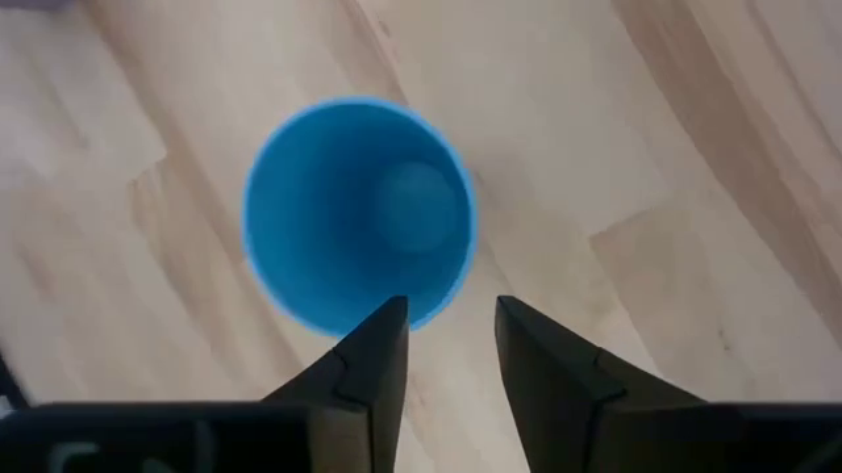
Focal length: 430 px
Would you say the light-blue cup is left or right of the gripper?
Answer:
left
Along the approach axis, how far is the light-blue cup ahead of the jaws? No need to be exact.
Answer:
13 cm
